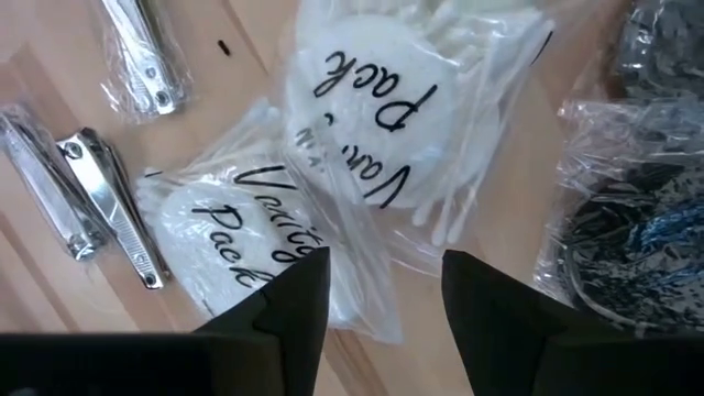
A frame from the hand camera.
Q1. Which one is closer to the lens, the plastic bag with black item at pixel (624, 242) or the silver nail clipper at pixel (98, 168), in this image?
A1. plastic bag with black item

